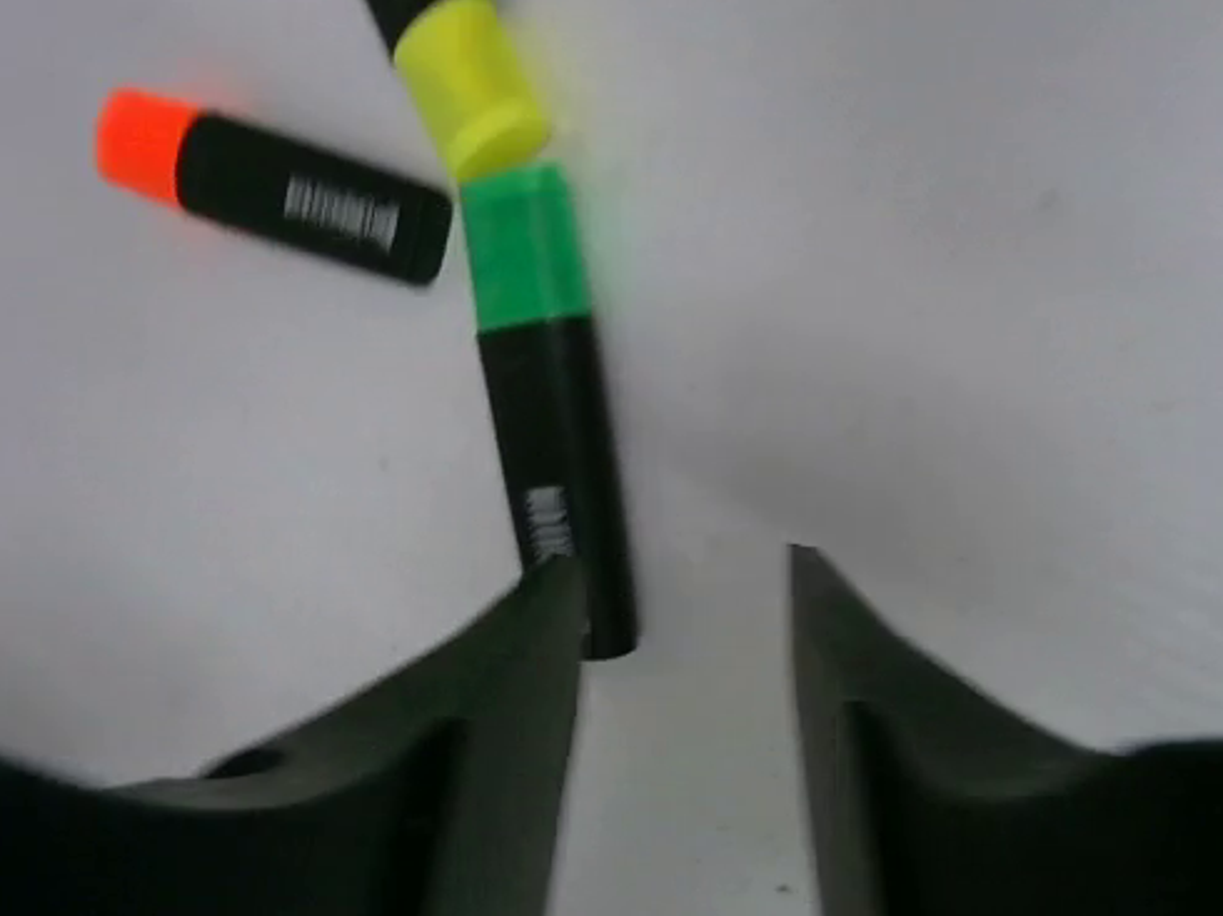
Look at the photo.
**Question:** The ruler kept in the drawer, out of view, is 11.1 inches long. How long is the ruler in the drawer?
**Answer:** The ruler in the drawer is 11.1 inches long.

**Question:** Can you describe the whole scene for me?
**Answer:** Three black-bodied pens that look like highlighters lie on a pale surface, with orange, yellow and green caps. The yellow-capped one is cut off by the top edge, and the green-capped one reaches down towards the middle. Two dark, blurry gripper fingers come in from the bottom, one of them covering part of the green-capped pen.

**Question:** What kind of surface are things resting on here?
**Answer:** They are on a plain, pale greyish-white surface with a few small dark specks.

**Question:** need width of the orange-capped pen seen at 268,188
(Unit: centimeters) Digits only.
**Answer:** 2.4

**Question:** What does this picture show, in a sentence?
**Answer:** It shows three black pens with differently coloured caps on a pale surface, seen from above a dark gripper's two fingers.

